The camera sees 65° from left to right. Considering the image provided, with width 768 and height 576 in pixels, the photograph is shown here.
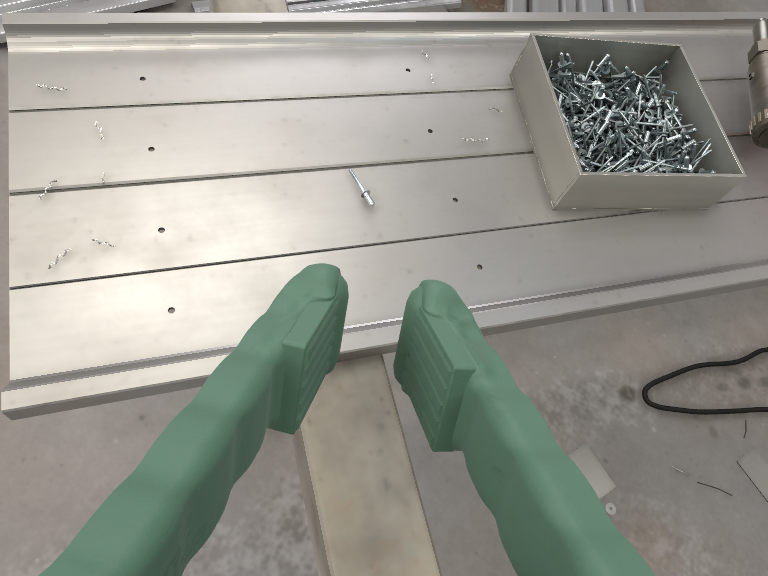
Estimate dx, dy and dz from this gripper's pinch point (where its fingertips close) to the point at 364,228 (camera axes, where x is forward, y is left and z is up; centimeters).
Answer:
(27.0, 1.1, 5.4)

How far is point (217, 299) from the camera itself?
1.303 feet

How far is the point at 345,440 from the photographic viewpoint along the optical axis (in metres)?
0.375

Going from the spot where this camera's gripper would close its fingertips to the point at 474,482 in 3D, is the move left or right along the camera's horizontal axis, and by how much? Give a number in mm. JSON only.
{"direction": "right", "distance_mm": 24}

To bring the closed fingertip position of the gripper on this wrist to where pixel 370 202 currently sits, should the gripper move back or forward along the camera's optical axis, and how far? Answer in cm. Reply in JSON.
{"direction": "forward", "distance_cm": 27.4}

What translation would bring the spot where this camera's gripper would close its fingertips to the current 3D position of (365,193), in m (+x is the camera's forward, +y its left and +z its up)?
(0.278, 0.010, 0.081)

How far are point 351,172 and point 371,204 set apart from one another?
0.034 metres

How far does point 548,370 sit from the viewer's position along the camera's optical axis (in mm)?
1031

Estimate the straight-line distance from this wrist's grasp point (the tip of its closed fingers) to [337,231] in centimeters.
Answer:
27.1

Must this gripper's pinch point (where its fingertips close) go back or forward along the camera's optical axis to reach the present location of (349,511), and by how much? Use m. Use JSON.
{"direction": "forward", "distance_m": 0.180}

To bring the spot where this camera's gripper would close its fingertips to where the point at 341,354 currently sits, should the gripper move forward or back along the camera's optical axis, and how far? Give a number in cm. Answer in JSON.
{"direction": "forward", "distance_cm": 20.9}

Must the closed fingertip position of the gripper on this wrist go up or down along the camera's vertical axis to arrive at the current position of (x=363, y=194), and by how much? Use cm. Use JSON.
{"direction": "up", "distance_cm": 8.1}

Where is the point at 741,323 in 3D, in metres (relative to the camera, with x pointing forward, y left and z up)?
(1.166, -0.691, -0.069)

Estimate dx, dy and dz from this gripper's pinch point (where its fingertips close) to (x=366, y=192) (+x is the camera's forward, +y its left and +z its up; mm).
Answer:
(278, 10, 82)

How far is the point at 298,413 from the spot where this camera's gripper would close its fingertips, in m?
0.043

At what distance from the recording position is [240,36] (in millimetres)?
504

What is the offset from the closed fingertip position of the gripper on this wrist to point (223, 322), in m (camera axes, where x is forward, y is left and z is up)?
(0.214, 0.100, -0.012)

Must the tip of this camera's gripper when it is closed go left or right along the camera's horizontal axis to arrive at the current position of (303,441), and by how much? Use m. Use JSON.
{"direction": "left", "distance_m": 0.046}
